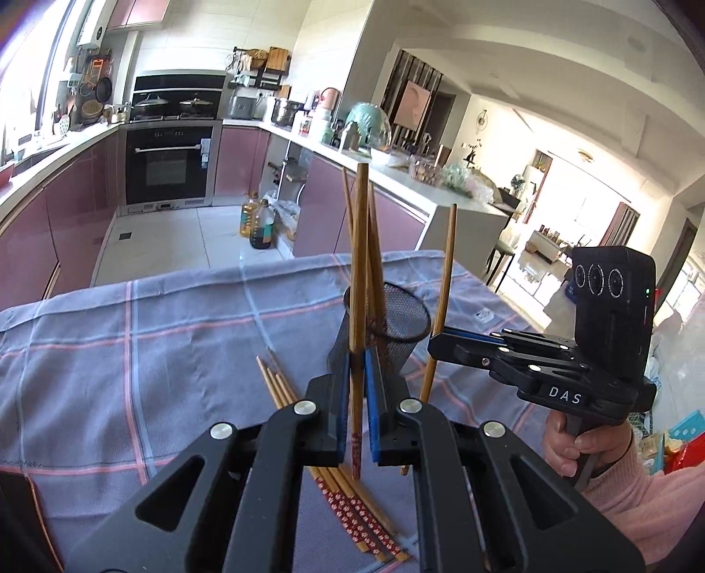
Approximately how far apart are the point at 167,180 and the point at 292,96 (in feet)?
4.56

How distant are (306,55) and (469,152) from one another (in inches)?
137.88

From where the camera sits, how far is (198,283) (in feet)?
1.05

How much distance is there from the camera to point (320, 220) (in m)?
1.35

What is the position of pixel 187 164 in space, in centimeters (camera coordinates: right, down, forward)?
(-138.8, -100.6, 177.9)

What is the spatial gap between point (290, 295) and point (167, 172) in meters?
2.19

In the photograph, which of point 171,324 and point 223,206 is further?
point 223,206

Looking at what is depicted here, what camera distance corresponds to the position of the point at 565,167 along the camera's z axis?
163.03 inches

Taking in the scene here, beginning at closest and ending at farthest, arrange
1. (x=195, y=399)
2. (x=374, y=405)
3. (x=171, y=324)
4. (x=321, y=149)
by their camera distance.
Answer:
(x=374, y=405) → (x=195, y=399) → (x=171, y=324) → (x=321, y=149)

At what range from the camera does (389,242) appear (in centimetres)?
95.3

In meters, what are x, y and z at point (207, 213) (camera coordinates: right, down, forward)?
(-1.263, -0.611, 2.029)

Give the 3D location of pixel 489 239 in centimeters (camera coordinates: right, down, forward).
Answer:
(61.3, -20.9, 112.2)

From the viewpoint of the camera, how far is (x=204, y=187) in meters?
2.01

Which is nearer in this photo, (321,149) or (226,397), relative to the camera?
(226,397)

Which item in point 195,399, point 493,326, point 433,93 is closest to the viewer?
point 195,399

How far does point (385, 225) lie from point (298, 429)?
36.65 inches

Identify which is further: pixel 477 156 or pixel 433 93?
pixel 477 156

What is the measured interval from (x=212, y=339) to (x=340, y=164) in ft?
3.48

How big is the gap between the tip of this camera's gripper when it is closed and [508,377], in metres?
0.09

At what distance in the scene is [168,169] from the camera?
169.7 centimetres

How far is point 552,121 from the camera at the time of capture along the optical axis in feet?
9.08

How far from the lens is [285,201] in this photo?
1745 millimetres

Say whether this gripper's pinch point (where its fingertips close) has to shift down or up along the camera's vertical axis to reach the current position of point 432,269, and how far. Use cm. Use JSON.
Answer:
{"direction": "up", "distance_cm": 6.8}

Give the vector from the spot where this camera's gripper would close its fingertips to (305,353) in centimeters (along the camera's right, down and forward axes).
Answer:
(-5.7, 4.4, 17.4)

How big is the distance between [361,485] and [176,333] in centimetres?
25.2

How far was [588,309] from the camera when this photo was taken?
14.9 centimetres

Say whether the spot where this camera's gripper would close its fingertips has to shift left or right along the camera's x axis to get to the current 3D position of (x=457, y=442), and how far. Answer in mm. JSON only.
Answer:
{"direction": "right", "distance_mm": 31}
